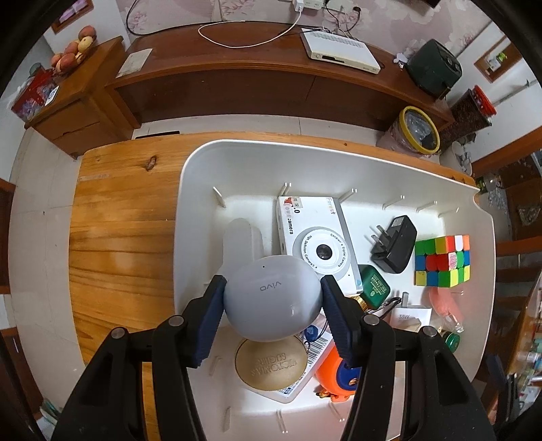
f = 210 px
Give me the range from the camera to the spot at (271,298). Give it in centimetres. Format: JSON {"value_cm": 9.7}
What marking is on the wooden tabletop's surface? It has visible wood grain with a dark knot.
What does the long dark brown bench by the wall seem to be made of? Wood
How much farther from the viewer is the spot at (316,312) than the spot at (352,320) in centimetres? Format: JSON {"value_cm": 2.6}
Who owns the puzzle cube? The photo can't show who owns the puzzle cube.
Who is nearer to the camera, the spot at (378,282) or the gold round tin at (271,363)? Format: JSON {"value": "gold round tin at (271,363)"}
